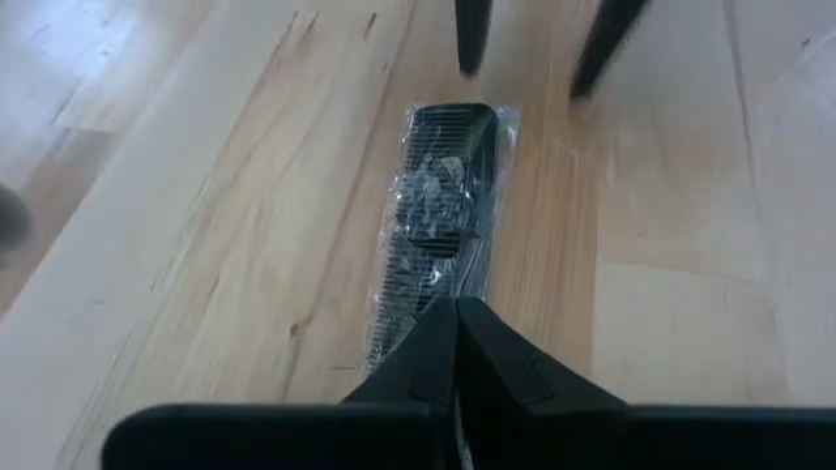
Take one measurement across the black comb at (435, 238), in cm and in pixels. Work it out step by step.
Physical size ≈ 2.8 cm
Endpoints: (390, 230), (489, 248)
Size in the image = √((489 - 390)² + (248 - 230)²) = 101 px
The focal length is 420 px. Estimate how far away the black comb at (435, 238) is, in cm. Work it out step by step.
Distance = focal length · physical size / size in the image = 420 · 2.8 / 101 = 11.6 cm
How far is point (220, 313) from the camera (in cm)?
11.6
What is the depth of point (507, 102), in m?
0.137
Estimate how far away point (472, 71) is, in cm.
13.3
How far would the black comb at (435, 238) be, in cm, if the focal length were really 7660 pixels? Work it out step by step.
Distance = focal length · physical size / size in the image = 7660 · 2.8 / 101 = 212.4 cm
